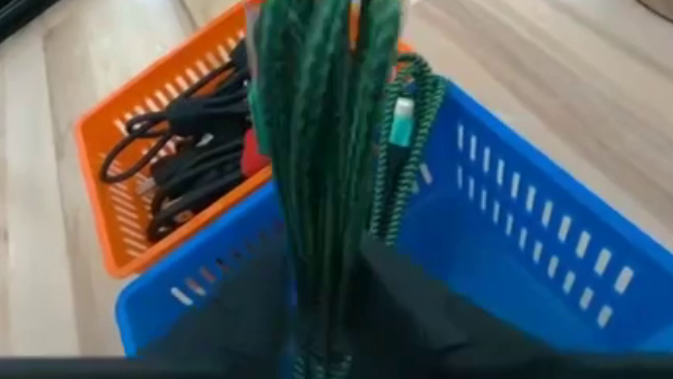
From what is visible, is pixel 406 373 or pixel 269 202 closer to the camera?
pixel 406 373

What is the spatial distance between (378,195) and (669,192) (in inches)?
4.41

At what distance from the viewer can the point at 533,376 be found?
48mm

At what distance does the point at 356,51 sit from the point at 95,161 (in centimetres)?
20.1

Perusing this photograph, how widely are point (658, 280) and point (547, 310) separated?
0.058m

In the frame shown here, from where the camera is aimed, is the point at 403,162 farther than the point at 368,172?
Yes

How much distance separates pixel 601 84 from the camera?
0.238 meters

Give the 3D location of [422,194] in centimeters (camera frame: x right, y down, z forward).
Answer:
(3.6, 0.2, 23.0)

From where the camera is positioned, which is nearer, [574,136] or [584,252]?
[584,252]

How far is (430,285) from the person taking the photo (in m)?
0.082

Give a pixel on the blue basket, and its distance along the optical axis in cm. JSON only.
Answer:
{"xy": [524, 239], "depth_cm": 19.5}

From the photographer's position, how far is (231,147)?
240 millimetres

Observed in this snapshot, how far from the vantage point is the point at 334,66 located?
0.083 meters

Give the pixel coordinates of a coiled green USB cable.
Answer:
[318, 82]

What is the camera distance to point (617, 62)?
241mm

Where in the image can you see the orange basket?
[162,147]

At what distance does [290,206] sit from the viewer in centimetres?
9.3

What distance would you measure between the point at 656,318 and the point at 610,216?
0.030m

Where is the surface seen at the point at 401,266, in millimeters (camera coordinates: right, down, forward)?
(11, 13, 89)

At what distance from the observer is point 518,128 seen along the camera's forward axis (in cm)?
24.1
